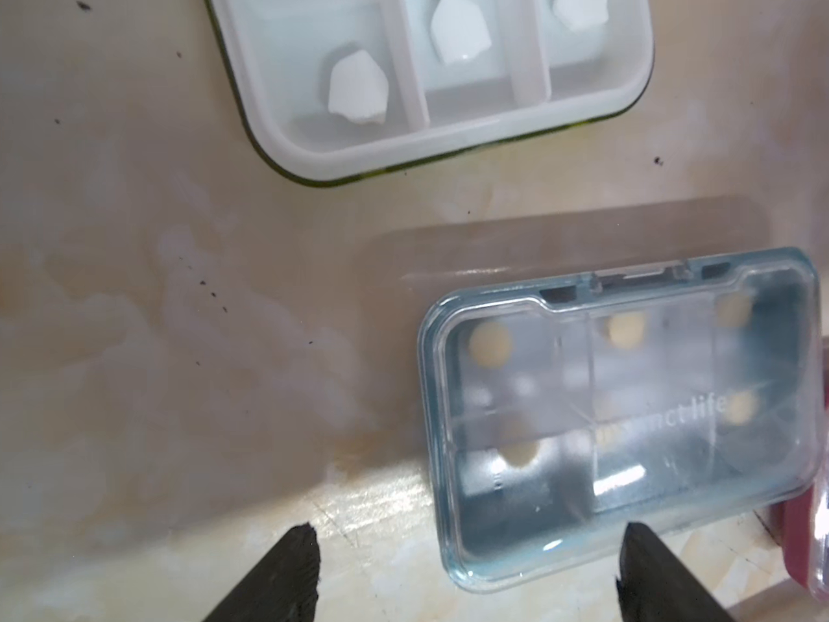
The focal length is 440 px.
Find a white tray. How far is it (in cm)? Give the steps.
Location: (428, 47)
Endpoints: (225, 59), (652, 59)
Span in the image = 652 - 225 = 427 px
Real span ≈ 9.4 cm
Distance = focal length * real span / span in the image = 440 * 9.4 / 427 = 9.7 cm
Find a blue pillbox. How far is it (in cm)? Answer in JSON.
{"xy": [618, 405], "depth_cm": 12.1}
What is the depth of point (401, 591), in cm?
12.2
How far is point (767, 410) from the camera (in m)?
0.129
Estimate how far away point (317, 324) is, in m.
0.106
